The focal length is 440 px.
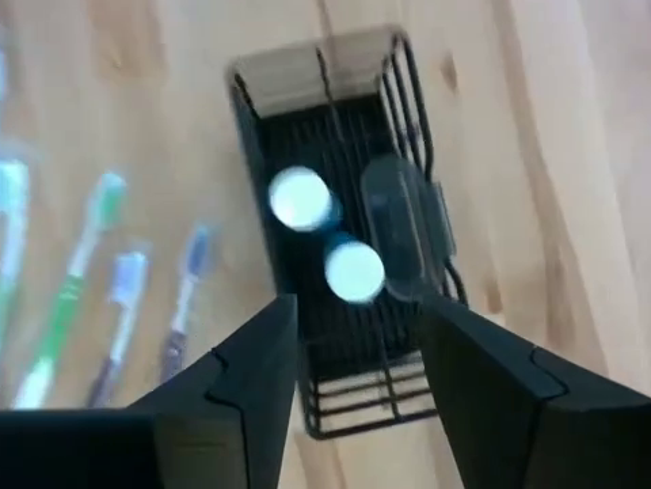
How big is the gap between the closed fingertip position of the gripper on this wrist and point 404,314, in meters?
0.154

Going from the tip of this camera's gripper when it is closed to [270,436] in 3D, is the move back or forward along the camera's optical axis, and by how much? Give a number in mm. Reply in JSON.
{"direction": "back", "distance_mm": 35}

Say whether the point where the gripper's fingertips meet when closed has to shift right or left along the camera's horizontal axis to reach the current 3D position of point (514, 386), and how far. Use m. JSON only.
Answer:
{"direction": "right", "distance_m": 0.018}

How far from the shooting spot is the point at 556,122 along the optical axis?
279 millimetres

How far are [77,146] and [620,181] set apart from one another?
340mm

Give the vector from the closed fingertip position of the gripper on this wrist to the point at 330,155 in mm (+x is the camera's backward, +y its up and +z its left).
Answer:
(-154, 71, 7)

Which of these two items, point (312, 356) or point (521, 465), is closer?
point (521, 465)

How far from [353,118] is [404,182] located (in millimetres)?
96

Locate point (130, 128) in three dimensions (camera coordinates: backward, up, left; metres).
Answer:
(-0.267, 0.071, 0.119)

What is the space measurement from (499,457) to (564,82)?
0.278 metres

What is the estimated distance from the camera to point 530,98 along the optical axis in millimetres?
278

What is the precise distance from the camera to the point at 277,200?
6.82 inches

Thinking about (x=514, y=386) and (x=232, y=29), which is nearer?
(x=514, y=386)

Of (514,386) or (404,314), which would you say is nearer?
(514,386)

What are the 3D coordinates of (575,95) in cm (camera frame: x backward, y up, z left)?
(-27.9, 9.5, -15.9)

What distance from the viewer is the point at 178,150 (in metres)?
0.269

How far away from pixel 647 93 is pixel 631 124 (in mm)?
23

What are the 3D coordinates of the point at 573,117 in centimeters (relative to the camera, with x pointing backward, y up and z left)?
(-27.9, 8.1, -15.8)

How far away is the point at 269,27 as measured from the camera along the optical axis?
10.66 inches

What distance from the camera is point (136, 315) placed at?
26.8cm

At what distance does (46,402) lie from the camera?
0.265 m

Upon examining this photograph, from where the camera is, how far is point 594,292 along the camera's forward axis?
0.924ft

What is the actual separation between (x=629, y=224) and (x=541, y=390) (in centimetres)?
27.6

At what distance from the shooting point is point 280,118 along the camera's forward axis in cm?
26.5

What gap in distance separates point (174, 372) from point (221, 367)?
223 millimetres
